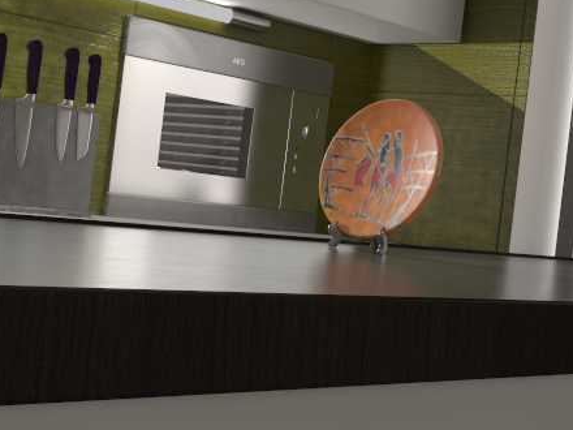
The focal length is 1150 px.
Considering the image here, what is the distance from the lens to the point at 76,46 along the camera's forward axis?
2638 millimetres

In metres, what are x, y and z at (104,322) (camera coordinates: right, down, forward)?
(-0.09, 0.05, 0.58)

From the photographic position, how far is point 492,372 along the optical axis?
2.59 ft

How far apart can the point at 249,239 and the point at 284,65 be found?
5.51ft

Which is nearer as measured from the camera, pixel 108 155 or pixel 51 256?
pixel 51 256

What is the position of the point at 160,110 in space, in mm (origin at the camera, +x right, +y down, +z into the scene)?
(-295, -249, 2787)

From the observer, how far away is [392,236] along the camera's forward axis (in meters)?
3.15

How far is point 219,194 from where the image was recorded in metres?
2.93

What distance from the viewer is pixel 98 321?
0.57 metres

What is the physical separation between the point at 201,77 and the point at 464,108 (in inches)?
27.1

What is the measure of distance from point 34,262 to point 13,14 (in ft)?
6.20

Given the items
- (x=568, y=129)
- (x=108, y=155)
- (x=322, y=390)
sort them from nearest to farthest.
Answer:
1. (x=322, y=390)
2. (x=108, y=155)
3. (x=568, y=129)

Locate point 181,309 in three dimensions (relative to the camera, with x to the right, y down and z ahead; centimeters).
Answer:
(-5, 5, 61)

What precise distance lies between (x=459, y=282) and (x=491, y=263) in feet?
1.53

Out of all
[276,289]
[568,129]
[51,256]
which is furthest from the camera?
[568,129]

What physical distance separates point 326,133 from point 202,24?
1.65 ft

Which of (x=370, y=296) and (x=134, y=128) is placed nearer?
(x=370, y=296)

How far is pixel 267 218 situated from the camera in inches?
120

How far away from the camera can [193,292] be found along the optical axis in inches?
24.4

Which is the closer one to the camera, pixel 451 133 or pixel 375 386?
pixel 375 386

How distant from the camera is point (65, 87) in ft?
8.06

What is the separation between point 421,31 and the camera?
114 inches

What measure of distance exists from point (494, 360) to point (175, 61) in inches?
82.8
